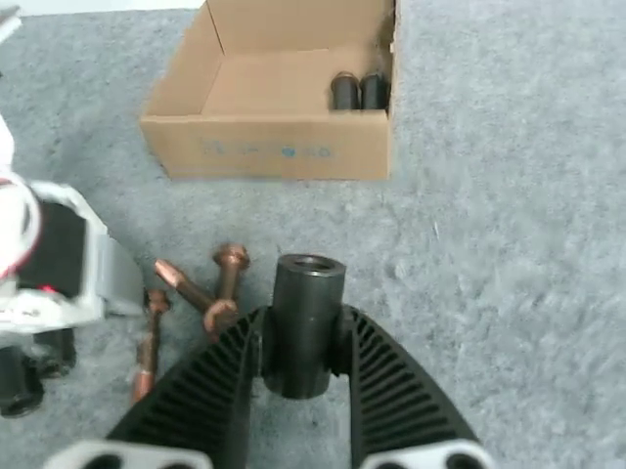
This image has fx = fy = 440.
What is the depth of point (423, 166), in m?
0.281
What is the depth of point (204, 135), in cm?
26.4
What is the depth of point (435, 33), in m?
0.361
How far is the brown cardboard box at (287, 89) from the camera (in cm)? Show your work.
Real size ~ 15.4 cm
Edge pixels: (155, 88), (390, 90)
Size in pixels = sqrt((390 - 155)**2 + (90 - 88)**2) = 235 px
Distance from the camera = focal length * real size / size in pixels = 440 * 15.4 / 235 = 28.8 cm
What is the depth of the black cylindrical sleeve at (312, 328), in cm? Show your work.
Real size ~ 2.0 cm
Edge pixels: (268, 320), (338, 333)
Size in pixels = sqrt((338 - 268)**2 + (333 - 320)**2) = 71 px
Distance from the camera = focal length * real size / size in pixels = 440 * 2.0 / 71 = 12.4 cm
